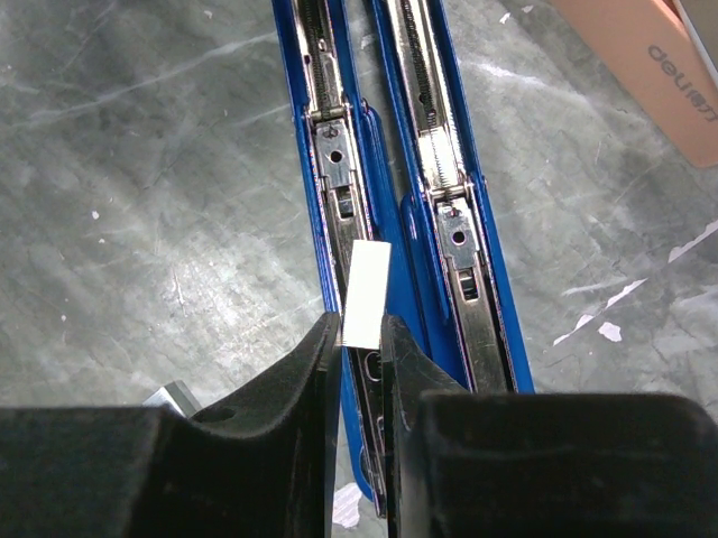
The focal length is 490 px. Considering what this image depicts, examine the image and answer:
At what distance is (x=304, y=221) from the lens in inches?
7.56

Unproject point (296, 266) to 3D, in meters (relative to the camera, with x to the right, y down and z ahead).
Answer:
(-0.024, -0.001, 0.193)

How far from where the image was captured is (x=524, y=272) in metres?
0.182

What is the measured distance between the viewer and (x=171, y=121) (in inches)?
7.79

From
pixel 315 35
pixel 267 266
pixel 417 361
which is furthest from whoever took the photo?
pixel 267 266

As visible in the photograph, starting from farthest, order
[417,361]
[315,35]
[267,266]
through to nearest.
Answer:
[267,266] → [315,35] → [417,361]

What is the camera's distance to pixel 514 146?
0.594 ft

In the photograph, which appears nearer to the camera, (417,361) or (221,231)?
(417,361)

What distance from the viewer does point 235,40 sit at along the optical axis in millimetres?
194

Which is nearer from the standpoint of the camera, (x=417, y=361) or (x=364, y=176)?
(x=417, y=361)

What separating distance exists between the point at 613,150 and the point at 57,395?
0.242 metres

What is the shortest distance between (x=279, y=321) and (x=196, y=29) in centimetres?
12.1

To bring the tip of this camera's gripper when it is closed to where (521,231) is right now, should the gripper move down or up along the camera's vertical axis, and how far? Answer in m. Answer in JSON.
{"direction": "up", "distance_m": 0.032}

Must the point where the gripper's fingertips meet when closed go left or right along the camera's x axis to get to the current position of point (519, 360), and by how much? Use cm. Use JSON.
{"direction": "right", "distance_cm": 5.6}

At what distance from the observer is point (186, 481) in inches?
1.55

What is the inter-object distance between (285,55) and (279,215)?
0.192 feet

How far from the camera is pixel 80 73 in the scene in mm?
202

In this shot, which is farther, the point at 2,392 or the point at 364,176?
the point at 2,392

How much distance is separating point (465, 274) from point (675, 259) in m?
0.083

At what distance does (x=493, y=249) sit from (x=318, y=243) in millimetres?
64

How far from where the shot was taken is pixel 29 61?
205mm

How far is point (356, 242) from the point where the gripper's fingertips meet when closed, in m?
0.028

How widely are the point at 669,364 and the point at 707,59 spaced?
10.9cm

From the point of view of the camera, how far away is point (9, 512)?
3.1 centimetres

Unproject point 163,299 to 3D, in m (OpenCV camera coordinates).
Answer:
(-0.079, 0.012, 0.200)

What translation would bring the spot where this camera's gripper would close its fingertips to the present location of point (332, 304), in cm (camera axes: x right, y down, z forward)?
(-1.2, -0.5, 3.2)

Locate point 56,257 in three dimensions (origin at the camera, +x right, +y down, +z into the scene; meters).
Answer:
(-0.124, -0.005, 0.205)
